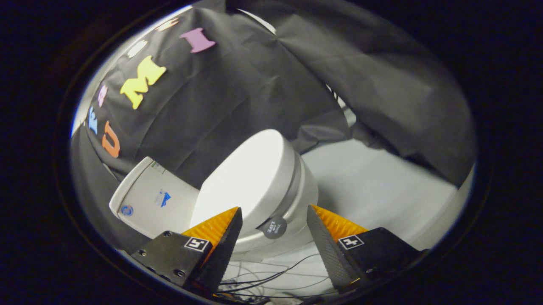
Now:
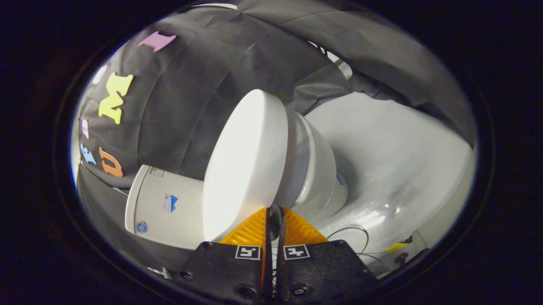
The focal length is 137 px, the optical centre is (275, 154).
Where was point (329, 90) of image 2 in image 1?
[330, 134]
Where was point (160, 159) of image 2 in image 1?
[160, 156]
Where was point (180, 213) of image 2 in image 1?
[169, 210]
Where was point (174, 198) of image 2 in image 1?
[167, 195]
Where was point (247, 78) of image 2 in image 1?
[261, 108]
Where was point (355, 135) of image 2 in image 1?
[342, 178]
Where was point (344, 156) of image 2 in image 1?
[329, 196]
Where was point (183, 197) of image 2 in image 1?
[176, 197]
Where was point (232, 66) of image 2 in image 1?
[253, 93]
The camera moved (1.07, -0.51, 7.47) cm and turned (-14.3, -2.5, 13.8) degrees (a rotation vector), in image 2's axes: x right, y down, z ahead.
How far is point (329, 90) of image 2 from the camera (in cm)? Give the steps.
Match in image 1: (330, 134)
Lens distortion: too large to triangulate
Estimated depth ~ 74.1 cm
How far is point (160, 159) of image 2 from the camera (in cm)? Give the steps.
Match in image 1: (160, 156)
Lens distortion: too large to triangulate
Estimated depth ~ 79.0 cm
